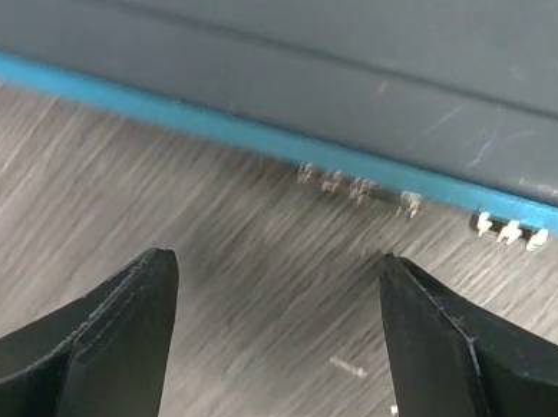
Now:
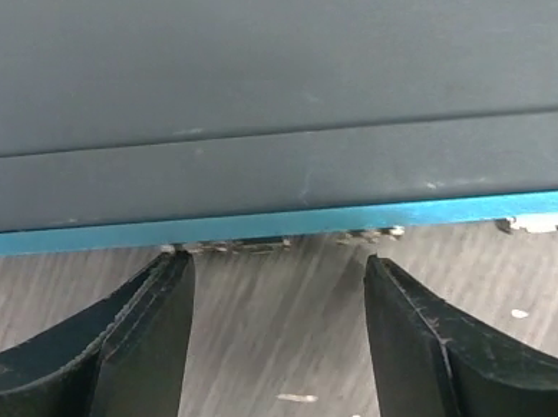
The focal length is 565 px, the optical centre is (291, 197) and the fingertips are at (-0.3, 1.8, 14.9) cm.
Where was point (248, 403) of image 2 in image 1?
[299, 354]
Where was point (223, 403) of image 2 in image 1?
[274, 345]
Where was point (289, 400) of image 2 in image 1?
[339, 366]
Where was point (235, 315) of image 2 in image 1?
[321, 265]
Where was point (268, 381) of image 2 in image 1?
[327, 340]
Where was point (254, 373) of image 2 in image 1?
[316, 327]
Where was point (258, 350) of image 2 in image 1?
[328, 307]
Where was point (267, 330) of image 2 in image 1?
[345, 291]
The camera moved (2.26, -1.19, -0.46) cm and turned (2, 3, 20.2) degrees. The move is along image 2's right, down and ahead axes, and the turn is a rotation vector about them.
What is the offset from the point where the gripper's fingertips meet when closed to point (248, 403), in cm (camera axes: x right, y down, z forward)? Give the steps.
Match in image 1: (299, 354)
Lens distortion: small
Without the rotation = (299, 354) rotated by (-2, -3, -20.2) degrees = (328, 367)
Shift in x = 328 - 248 = 80 px
Pixels from centre = 328 - 291 = 37 px
Depth = (focal length * move right - pixels from centre * move ahead) / shift = (565 * 2.26 - 37 * (-0.46)) / 80 = (1276.9 - (-17.02)) / 80 = 1293.92 / 80 = 16.2 cm
Right of the camera = (x - centre x) * depth / focal length = (248 - 291) * 16.2 / 565 = -1.2 cm
Down from the camera = (y - centre y) * depth / focal length = (403 - 197) * 16.2 / 565 = 5.9 cm
From the fingertips = (right, down, depth) - fingertips = (-1.2, 5.9, 16.2) - (-0.3, 1.8, 14.9) = (-0.9, 4.1, 1.3) cm
Would closing now pinch that exact spot? no
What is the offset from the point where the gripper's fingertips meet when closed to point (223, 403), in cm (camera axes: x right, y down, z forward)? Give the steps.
Match in image 1: (274, 345)
Lens distortion: small
Without the rotation = (274, 345) rotated by (-2, -3, -20.2) degrees = (301, 368)
Shift in x = 301 - 223 = 78 px
Pixels from centre = 301 - 291 = 10 px
Depth = (focal length * move right - pixels from centre * move ahead) / shift = (565 * 2.26 - 10 * (-0.46)) / 78 = (1276.9 - (-4.6)) / 78 = 1281.5 / 78 = 16.4 cm
Right of the camera = (x - centre x) * depth / focal length = (223 - 291) * 16.4 / 565 = -2.0 cm
Down from the camera = (y - centre y) * depth / focal length = (403 - 197) * 16.4 / 565 = 6.0 cm
From the fingertips = (right, down, depth) - fingertips = (-2.0, 6.0, 16.4) - (-0.3, 1.8, 14.9) = (-1.7, 4.2, 1.5) cm
Would closing now pinch that exact spot? no
